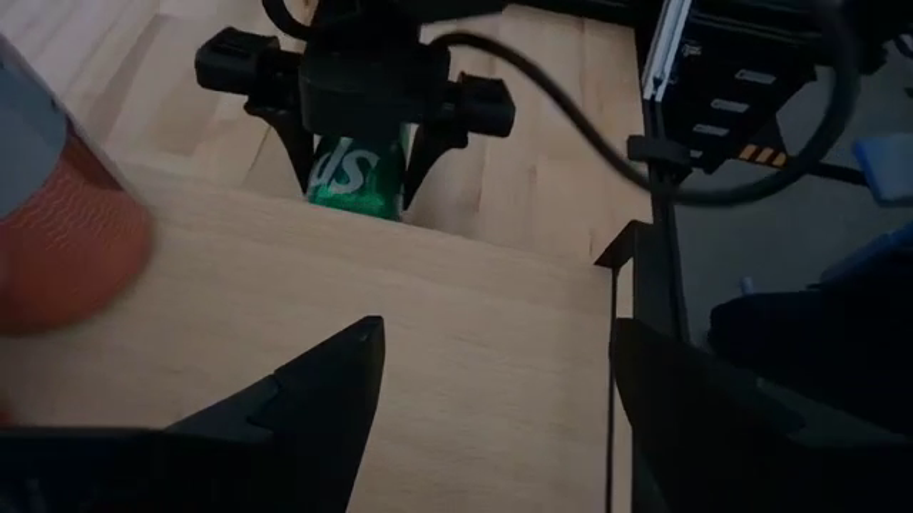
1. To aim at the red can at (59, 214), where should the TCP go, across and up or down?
12.0 cm to the left, then 2.4 cm up
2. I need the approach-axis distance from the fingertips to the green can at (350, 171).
Approx. 19.0 cm
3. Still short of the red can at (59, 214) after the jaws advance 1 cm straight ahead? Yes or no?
Yes
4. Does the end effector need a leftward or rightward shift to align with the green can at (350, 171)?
Left
